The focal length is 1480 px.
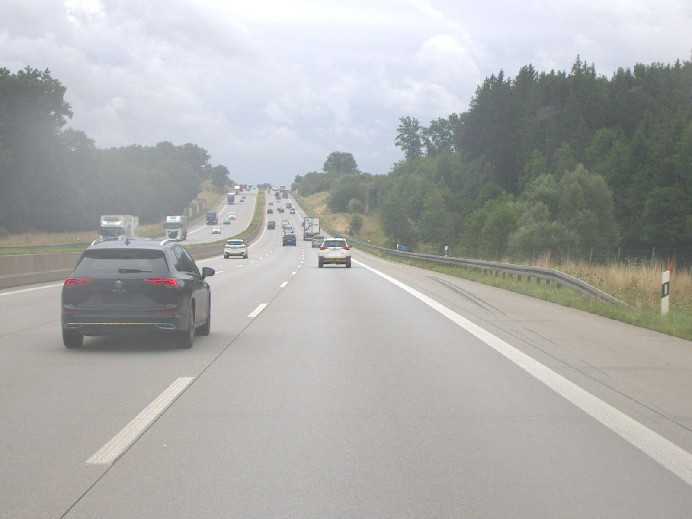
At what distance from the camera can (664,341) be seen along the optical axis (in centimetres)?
2204

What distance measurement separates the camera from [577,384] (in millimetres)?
15558

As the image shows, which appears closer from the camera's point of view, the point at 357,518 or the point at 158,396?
the point at 357,518

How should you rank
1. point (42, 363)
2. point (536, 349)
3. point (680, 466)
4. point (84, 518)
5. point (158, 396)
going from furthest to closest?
point (536, 349) > point (42, 363) > point (158, 396) > point (680, 466) > point (84, 518)

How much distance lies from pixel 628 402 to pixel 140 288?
19.7ft

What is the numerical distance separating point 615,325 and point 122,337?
11.6m

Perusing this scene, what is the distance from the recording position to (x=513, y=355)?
19.3 m

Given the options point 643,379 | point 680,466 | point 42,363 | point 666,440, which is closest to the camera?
point 680,466

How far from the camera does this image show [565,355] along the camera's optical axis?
1921 cm

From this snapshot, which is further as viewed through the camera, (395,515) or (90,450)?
(90,450)

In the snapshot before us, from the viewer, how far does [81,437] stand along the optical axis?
36.8 feet

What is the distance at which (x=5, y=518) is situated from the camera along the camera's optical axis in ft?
26.3

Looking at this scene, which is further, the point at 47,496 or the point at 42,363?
the point at 42,363

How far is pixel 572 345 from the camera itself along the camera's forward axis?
2111cm

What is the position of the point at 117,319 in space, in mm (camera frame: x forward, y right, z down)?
(16980, -2622, 682)

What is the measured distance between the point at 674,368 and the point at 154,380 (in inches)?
245

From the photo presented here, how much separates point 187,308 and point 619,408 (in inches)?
245

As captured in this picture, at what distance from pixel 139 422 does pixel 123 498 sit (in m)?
3.46

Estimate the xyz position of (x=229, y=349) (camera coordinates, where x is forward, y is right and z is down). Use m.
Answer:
(19.69, -1.55, 1.19)

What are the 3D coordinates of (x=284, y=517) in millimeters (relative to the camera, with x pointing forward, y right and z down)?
(8061, -335, 1394)

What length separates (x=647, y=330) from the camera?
24694 mm

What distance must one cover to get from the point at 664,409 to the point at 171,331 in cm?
609

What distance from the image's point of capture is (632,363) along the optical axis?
1834 cm
